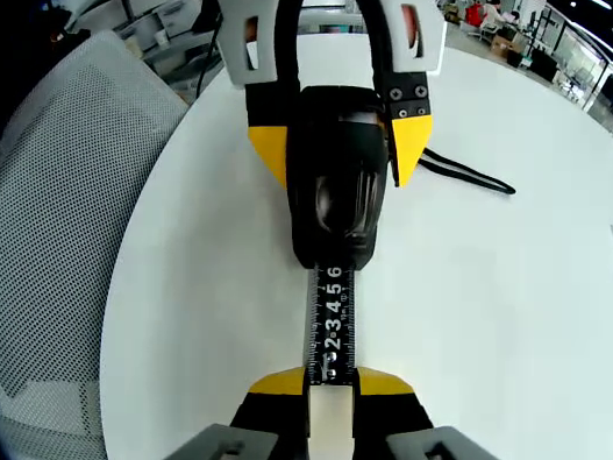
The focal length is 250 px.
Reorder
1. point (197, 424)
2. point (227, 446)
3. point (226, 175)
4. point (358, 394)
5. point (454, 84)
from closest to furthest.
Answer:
point (227, 446)
point (358, 394)
point (197, 424)
point (226, 175)
point (454, 84)

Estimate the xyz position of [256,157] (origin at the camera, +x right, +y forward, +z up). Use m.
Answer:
(-0.043, 0.199, 0.061)

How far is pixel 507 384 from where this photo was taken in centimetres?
9.1

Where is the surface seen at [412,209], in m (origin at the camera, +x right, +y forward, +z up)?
(0.073, 0.159, 0.016)

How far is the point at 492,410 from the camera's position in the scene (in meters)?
0.085

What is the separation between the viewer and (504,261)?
13.2 centimetres

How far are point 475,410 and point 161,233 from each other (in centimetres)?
25.2

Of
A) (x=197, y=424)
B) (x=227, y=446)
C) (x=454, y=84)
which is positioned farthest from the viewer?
(x=454, y=84)

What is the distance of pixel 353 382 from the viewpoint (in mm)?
101

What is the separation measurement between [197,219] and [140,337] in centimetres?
9.8

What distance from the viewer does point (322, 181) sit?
0.096 metres

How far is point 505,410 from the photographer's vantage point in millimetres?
82

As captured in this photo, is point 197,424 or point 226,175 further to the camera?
point 226,175

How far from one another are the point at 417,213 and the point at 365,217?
0.075 metres

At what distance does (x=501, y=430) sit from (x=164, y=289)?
24.7 cm

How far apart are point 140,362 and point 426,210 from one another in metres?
0.230

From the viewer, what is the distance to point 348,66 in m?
0.281

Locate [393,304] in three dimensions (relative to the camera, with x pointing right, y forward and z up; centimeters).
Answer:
(4.9, 12.9, -4.2)

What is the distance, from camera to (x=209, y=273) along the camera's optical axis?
15.1cm

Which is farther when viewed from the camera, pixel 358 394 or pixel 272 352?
pixel 272 352

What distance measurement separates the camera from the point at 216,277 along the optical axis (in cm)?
14.9

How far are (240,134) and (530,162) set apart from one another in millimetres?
308

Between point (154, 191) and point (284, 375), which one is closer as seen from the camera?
point (284, 375)
